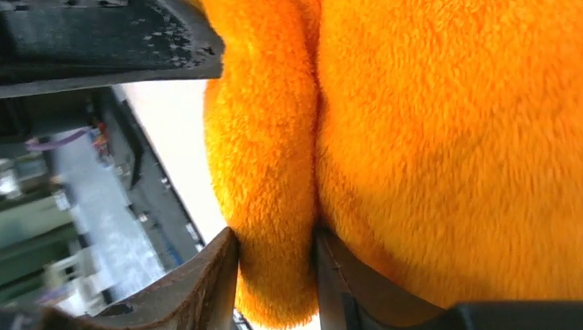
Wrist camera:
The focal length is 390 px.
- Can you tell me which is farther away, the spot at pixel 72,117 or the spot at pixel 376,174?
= spot at pixel 72,117
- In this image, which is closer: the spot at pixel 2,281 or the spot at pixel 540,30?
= spot at pixel 540,30
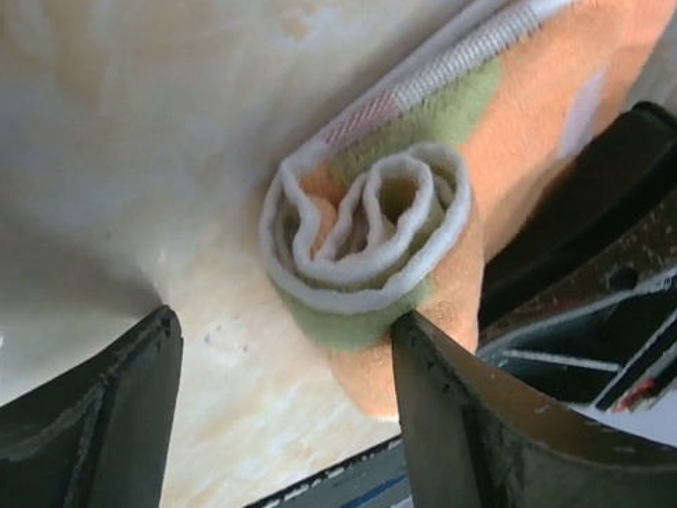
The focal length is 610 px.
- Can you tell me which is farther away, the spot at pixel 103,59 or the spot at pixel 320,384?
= spot at pixel 320,384
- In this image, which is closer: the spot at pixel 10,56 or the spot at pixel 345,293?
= spot at pixel 10,56
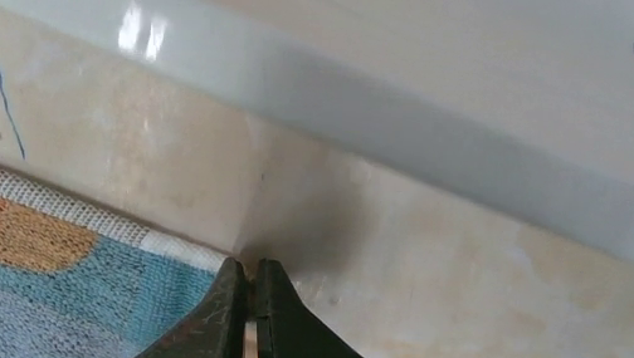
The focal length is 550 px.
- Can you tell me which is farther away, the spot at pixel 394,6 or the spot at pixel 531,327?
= spot at pixel 531,327
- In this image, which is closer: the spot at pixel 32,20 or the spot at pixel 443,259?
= spot at pixel 32,20
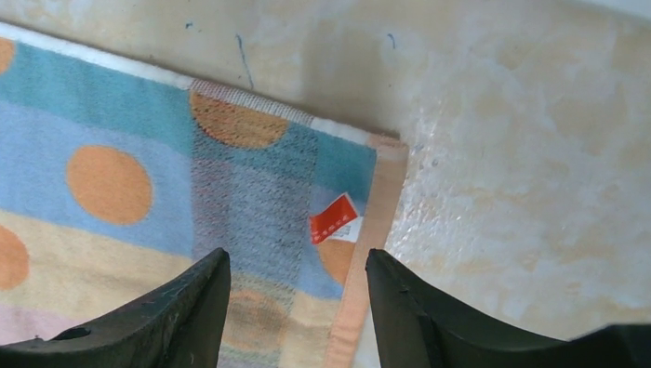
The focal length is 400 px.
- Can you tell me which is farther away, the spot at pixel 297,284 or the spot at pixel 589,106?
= spot at pixel 297,284
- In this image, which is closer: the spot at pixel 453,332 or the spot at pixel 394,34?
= spot at pixel 453,332
